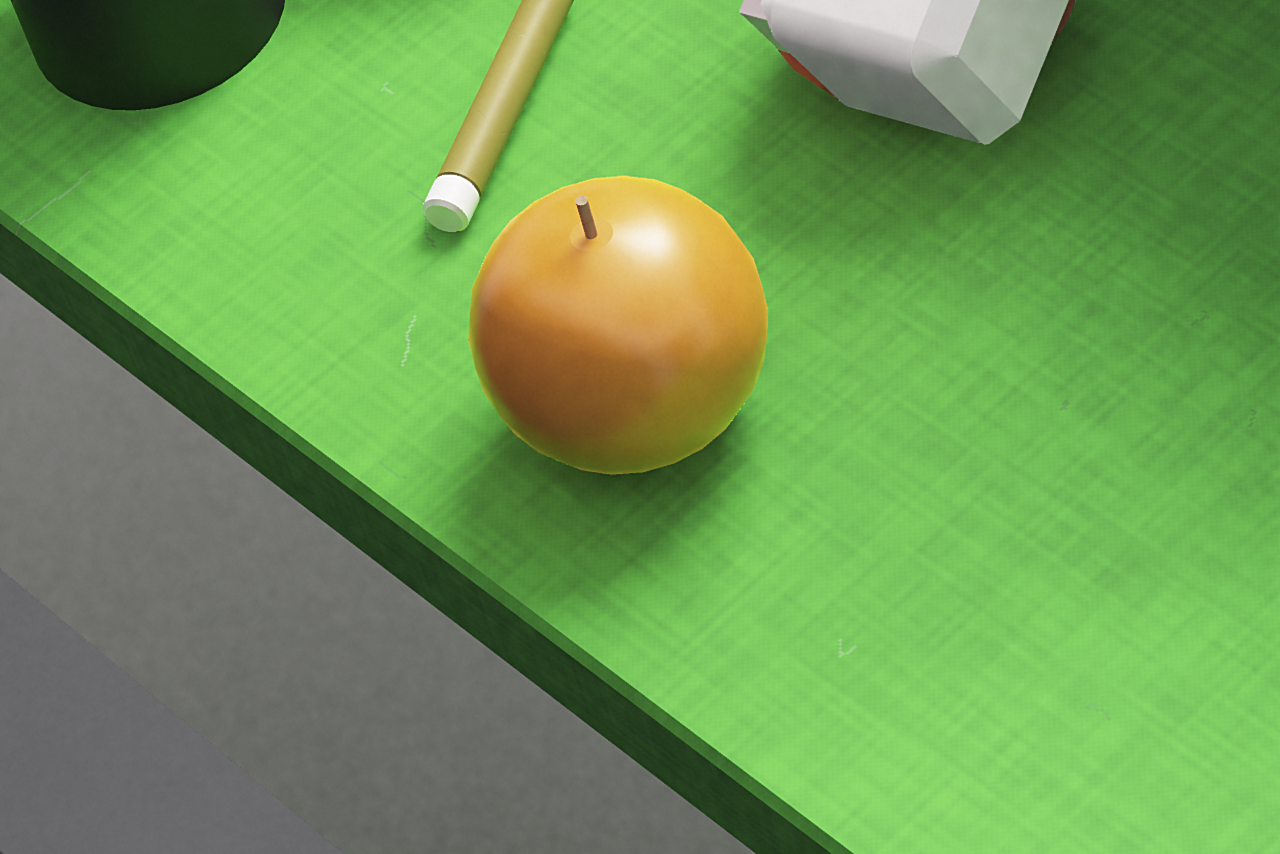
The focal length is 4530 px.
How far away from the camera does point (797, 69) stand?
0.956 meters

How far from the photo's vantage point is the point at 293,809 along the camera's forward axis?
6.545ft

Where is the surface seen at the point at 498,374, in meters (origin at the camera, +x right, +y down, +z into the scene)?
(-0.028, -0.010, 0.898)

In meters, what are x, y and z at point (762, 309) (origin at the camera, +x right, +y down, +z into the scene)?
(0.025, -0.024, 0.906)

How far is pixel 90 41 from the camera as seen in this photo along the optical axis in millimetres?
1002

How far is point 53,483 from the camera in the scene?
2.142m

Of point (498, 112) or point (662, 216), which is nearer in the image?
point (662, 216)

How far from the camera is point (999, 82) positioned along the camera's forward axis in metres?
0.608

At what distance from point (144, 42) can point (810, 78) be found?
154mm

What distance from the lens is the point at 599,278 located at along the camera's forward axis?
88.6 centimetres

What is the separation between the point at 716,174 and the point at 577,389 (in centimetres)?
10.1

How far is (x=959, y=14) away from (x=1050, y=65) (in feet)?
1.254

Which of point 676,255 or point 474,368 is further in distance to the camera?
point 474,368

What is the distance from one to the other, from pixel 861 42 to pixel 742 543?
319 millimetres

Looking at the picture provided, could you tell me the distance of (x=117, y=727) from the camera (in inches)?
16.15

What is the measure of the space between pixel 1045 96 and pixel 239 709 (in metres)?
1.117

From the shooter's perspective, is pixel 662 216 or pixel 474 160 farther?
pixel 474 160

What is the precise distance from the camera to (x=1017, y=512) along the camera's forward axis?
900 millimetres

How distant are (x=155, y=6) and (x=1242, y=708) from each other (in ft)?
0.974

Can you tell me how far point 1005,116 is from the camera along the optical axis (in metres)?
0.614

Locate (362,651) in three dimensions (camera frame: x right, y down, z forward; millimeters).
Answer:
(-125, 101, 2043)
